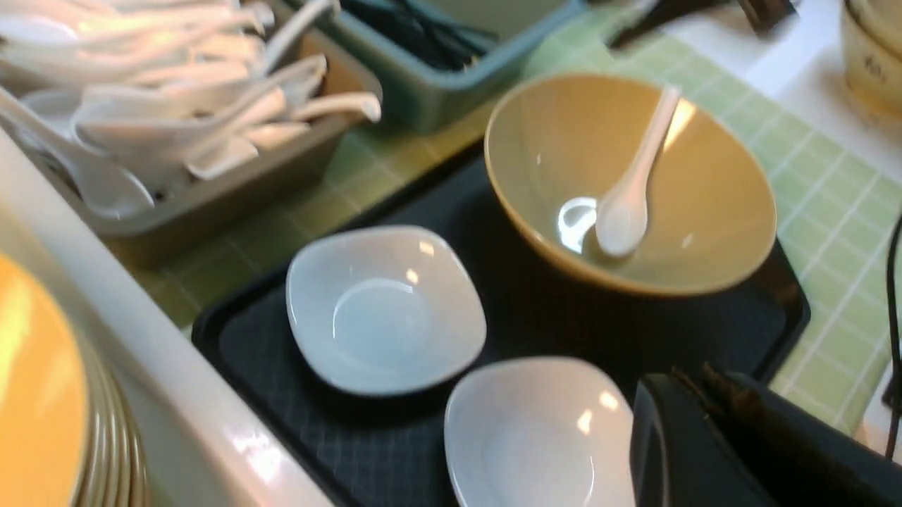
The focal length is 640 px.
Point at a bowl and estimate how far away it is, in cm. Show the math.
Location: (386, 317)
Edges: (292, 329), (476, 292)
Span in the image = sqrt((476 - 292)^2 + (329 - 292)^2) = 188 px
Physical span ≈ 12.5 cm
Distance from the camera = focal length * physical span / span in the image = 640 * 12.5 / 188 = 42.6 cm
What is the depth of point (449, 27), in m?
0.678
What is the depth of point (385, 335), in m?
0.432
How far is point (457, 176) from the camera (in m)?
0.548
